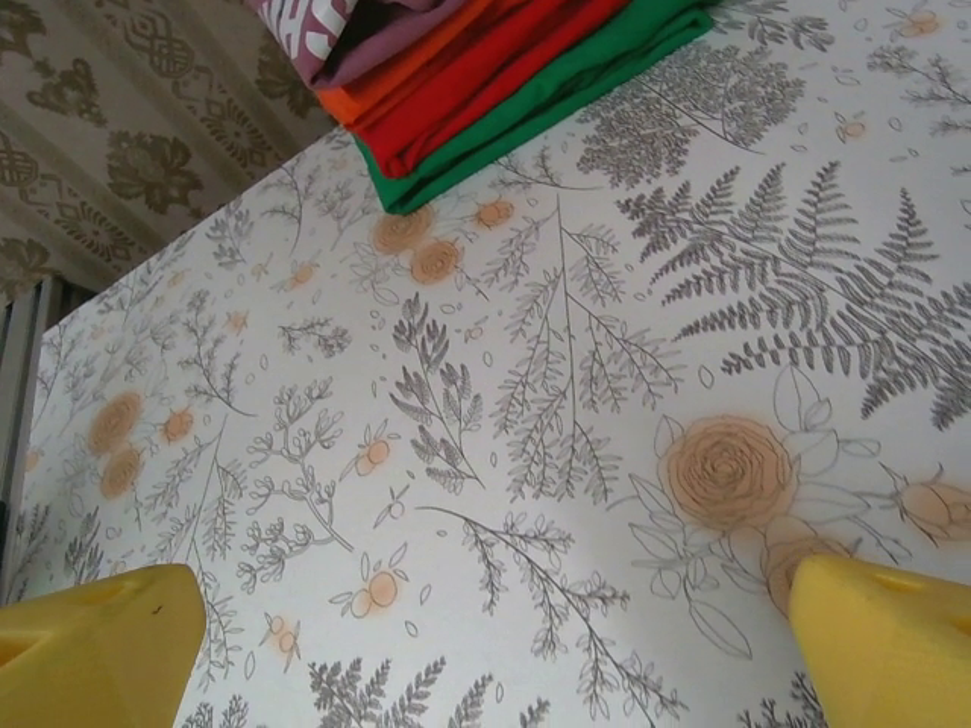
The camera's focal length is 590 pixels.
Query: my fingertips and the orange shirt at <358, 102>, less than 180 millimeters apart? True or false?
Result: false
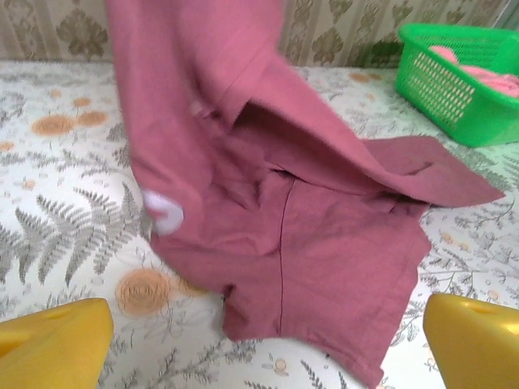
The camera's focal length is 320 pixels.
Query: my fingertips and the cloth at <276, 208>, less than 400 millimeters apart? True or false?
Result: true
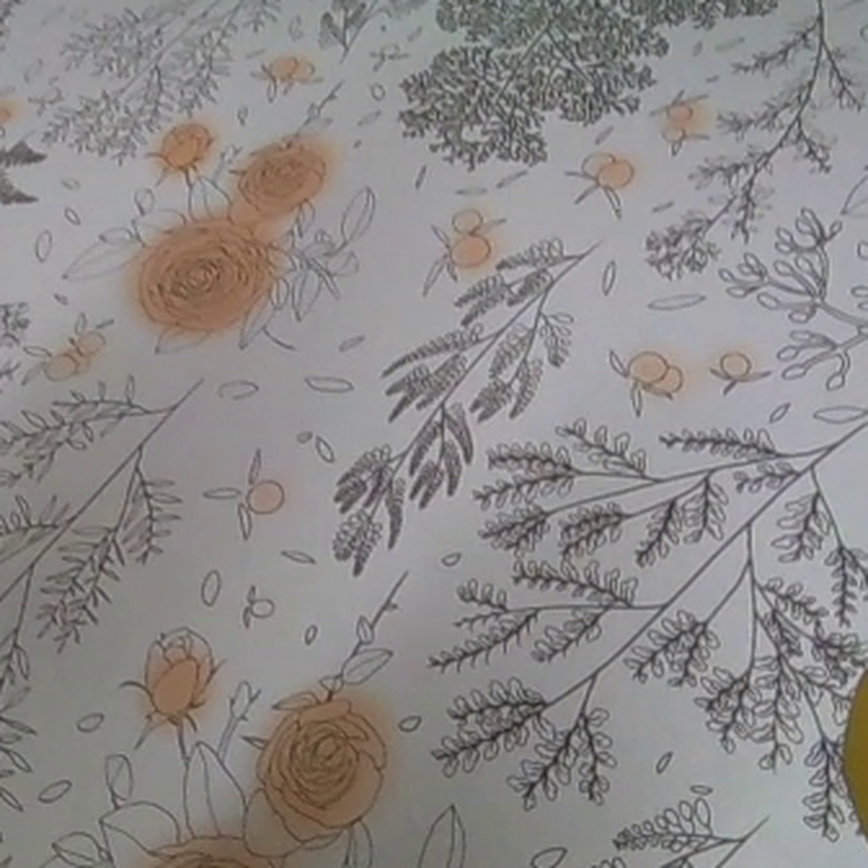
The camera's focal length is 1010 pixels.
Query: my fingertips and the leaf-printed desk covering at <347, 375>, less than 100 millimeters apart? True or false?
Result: false
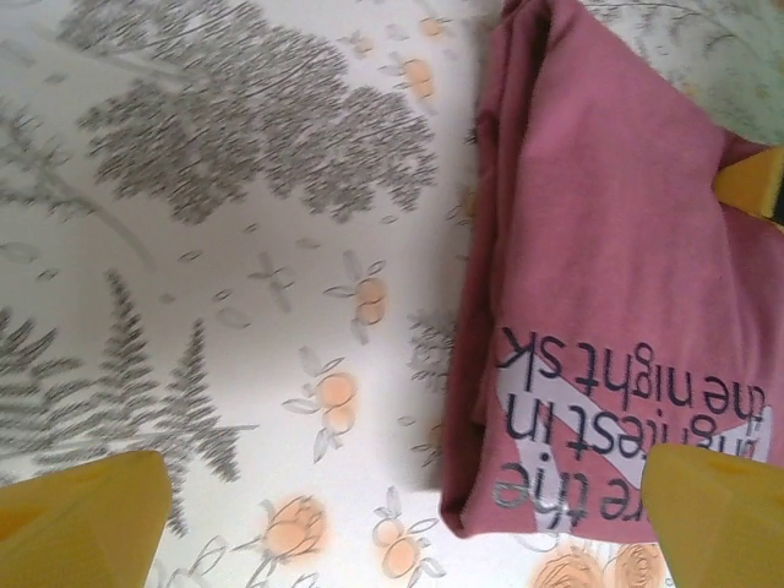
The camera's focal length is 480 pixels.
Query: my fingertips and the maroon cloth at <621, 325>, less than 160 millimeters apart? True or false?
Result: true
